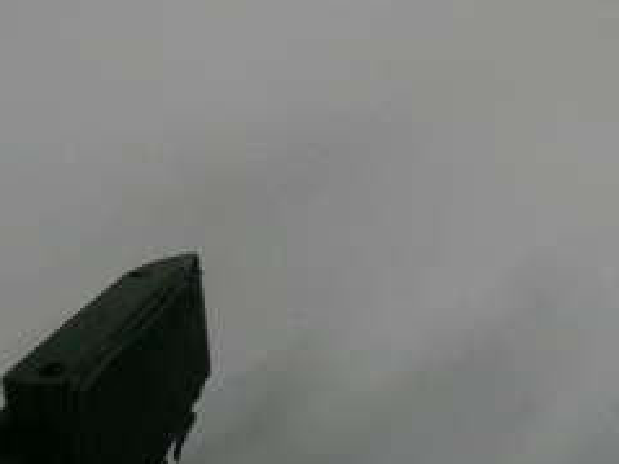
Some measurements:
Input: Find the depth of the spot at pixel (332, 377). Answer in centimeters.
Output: I'd estimate 12cm.
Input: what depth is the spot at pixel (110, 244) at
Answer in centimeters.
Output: The spot at pixel (110, 244) sits about 15cm away.
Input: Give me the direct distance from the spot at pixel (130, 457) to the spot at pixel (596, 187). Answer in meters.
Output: I get 0.13m.
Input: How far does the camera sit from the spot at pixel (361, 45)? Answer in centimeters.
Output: I'd estimate 19cm.
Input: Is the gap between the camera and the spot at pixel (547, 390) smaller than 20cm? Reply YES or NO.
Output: YES
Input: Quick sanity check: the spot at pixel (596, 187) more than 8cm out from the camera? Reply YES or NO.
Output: YES
